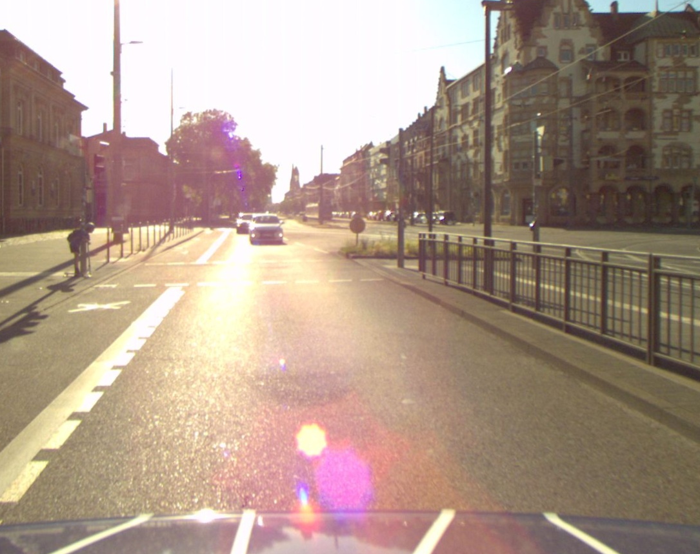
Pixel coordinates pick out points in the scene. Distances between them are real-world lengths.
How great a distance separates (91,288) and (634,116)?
61032 mm

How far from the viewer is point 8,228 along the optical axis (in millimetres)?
31228

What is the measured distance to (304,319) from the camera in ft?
29.5

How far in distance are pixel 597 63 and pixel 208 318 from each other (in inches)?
2312

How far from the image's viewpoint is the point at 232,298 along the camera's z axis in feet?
35.9

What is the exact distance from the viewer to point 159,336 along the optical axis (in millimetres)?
7699

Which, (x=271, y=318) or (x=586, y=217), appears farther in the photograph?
(x=586, y=217)

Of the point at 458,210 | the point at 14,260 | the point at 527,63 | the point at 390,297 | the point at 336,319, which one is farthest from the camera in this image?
the point at 458,210

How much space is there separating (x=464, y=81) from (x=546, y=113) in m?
20.1

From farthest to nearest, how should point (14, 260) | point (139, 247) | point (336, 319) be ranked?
point (139, 247) → point (14, 260) → point (336, 319)

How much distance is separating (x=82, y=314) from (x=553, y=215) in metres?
57.4

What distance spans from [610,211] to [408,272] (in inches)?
2083

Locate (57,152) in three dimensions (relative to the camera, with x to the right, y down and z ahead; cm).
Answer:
(-2105, -874, 3829)

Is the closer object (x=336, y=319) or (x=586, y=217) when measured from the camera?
(x=336, y=319)

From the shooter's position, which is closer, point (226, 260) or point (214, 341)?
point (214, 341)

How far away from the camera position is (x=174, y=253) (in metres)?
22.4

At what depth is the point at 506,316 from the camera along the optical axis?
29.2 ft

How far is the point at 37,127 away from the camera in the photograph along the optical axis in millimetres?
34634

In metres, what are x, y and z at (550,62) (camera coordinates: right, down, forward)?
(18.34, -20.61, 58.58)

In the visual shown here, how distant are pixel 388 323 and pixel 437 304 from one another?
1.31 m

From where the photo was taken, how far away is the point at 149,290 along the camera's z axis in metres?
12.0

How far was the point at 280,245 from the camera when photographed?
27.4 metres

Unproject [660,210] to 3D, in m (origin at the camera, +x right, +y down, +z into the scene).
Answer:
(29.16, -6.77, 62.99)
